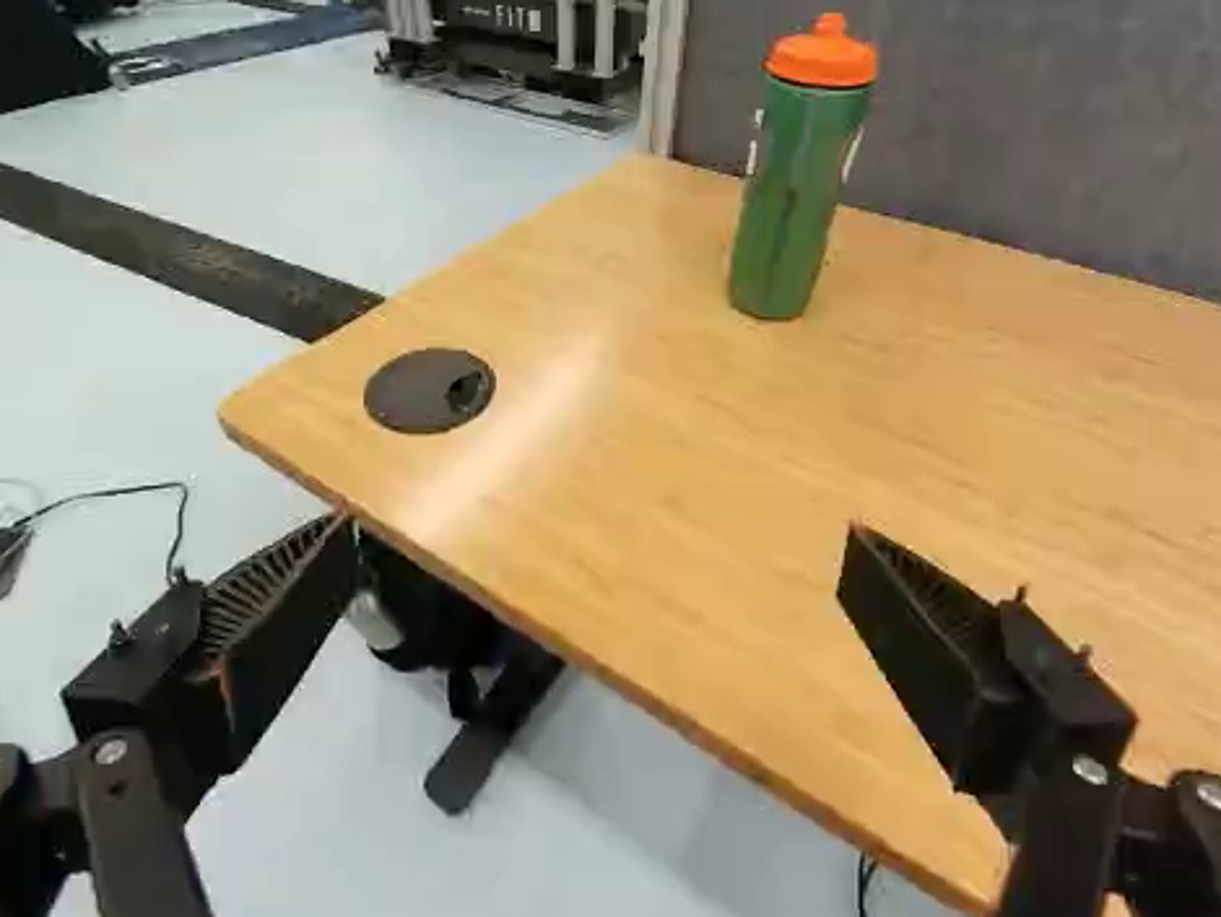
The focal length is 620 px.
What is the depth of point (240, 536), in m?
1.16
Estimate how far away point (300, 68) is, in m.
3.45
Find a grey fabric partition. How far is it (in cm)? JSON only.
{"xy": [1043, 6], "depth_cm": 55.1}
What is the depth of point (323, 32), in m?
4.08
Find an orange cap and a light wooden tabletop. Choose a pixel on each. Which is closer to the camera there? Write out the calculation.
Orange cap: at (822, 61), depth ≈ 40.0 cm
Light wooden tabletop: at (1095, 422), depth ≈ 44.1 cm
Comparison: 40.0 < 44.1
Closer to the camera: orange cap
